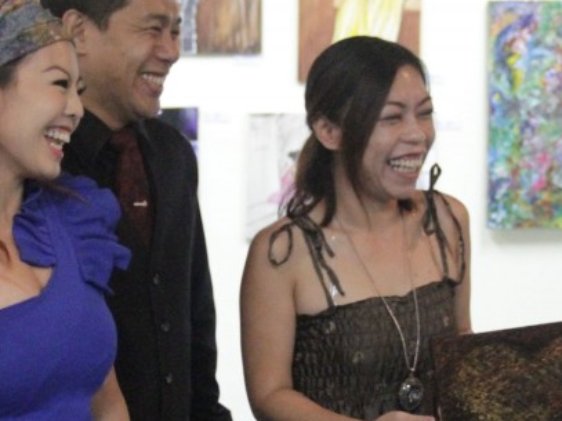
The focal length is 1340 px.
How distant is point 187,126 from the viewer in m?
6.91

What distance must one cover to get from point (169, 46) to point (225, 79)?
4.37 m

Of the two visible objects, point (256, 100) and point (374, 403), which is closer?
point (374, 403)

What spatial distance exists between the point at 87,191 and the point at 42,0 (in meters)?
0.53

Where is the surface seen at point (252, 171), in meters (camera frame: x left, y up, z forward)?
(0.15, 0.20, 6.94)

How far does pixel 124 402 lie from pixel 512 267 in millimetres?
4997

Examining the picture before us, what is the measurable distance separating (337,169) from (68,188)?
614mm

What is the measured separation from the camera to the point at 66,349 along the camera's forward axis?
2012 mm

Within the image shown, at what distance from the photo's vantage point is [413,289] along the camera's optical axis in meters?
2.54

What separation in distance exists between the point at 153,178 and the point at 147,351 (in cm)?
34

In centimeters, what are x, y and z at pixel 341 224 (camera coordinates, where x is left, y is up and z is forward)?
(-12, -3, 259)

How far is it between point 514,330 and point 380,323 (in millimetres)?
271

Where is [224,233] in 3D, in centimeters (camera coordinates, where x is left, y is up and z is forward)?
(30, -12, 700)

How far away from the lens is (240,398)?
7.03m

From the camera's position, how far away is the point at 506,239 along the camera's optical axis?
23.3 ft

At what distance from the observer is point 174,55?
102 inches

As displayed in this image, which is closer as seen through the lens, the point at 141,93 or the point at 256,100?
the point at 141,93

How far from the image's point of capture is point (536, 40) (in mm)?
7008

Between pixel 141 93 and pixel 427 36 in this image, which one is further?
pixel 427 36

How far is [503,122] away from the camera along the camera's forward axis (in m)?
7.01
